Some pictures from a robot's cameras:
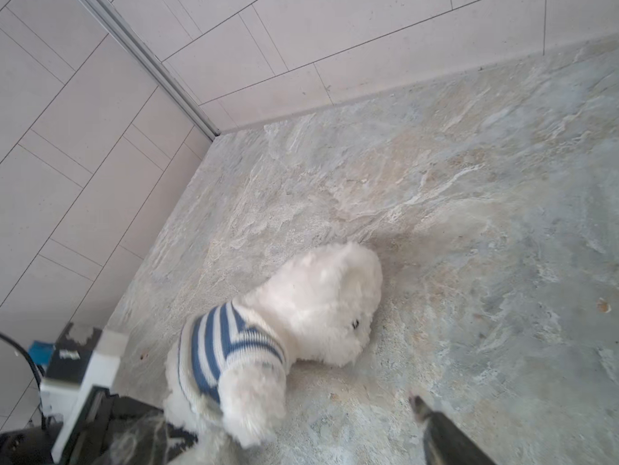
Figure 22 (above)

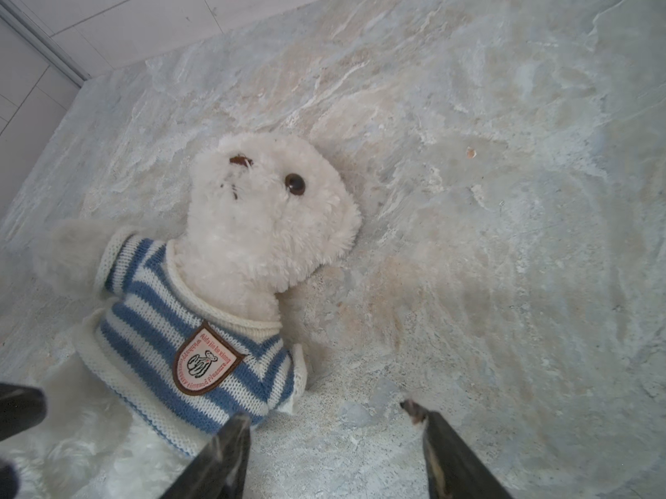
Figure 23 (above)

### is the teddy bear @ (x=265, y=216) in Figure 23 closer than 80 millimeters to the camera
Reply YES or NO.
NO

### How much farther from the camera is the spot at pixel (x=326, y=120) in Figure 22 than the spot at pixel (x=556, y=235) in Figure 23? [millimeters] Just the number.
399

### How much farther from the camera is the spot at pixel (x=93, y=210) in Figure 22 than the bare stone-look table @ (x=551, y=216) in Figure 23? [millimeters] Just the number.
473

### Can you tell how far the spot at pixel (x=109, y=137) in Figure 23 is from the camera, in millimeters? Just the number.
491

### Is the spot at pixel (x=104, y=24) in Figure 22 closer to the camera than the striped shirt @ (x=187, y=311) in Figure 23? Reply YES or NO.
NO

